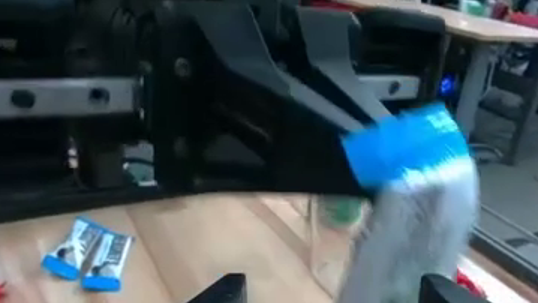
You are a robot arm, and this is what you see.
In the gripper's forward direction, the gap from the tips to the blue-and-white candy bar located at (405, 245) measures 0.014 metres.
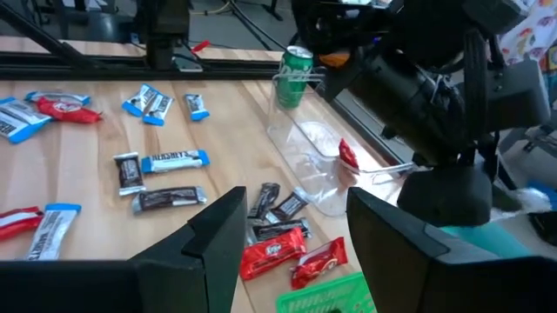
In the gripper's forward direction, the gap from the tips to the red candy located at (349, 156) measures 0.377 metres.
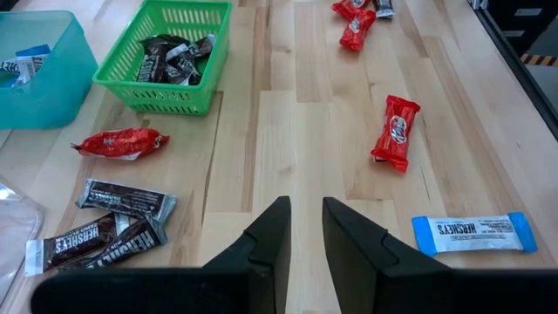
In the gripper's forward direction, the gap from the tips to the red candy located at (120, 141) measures 0.172 metres.
